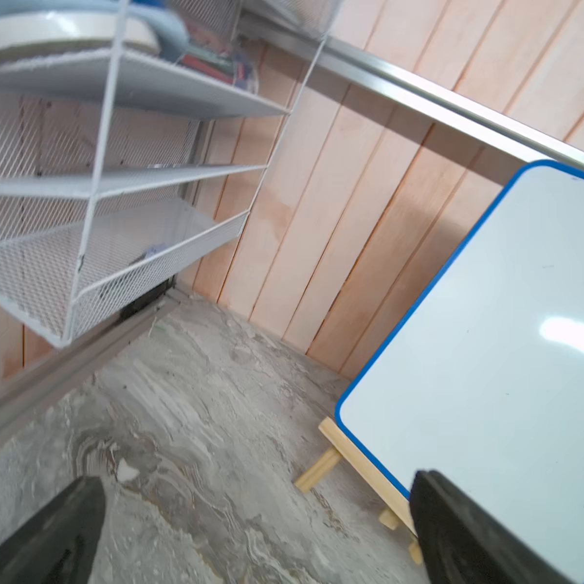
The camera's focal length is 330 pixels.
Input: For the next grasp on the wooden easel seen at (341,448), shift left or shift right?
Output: right
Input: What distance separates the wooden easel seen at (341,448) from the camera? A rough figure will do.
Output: 12 inches
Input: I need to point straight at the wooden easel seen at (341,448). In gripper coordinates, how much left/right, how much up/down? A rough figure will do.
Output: right by 3 inches, down by 7 inches
